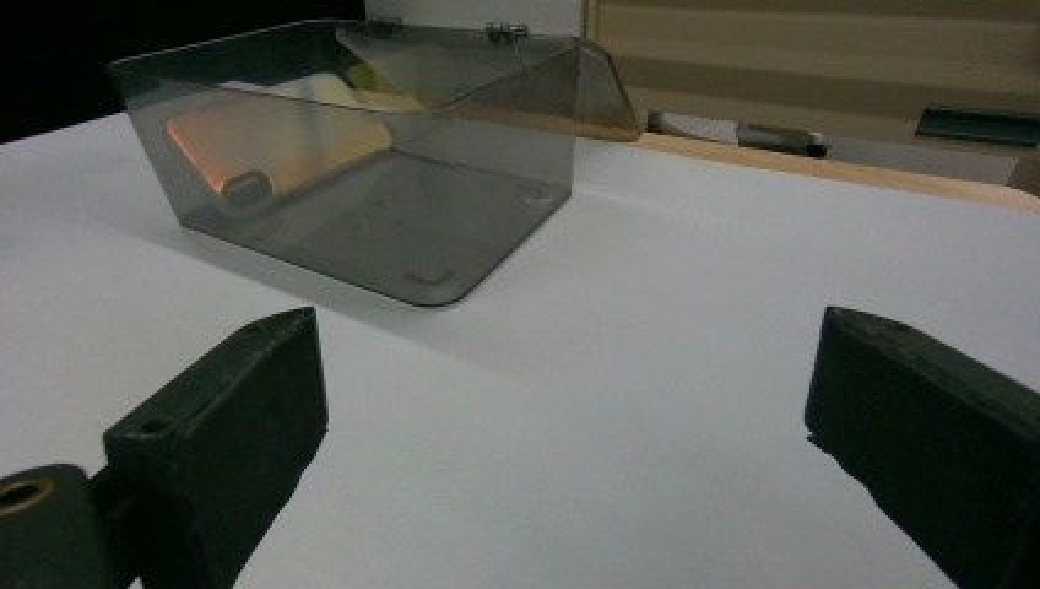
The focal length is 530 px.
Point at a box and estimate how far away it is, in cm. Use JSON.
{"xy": [359, 143], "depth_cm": 22.5}
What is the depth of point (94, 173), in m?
0.424
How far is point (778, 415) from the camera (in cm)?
20.7
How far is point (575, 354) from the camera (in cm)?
23.8
